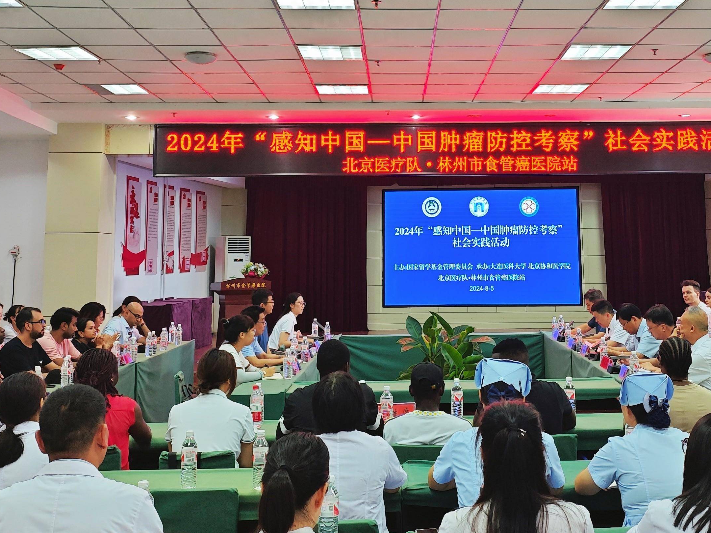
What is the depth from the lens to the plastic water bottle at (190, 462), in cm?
346.3
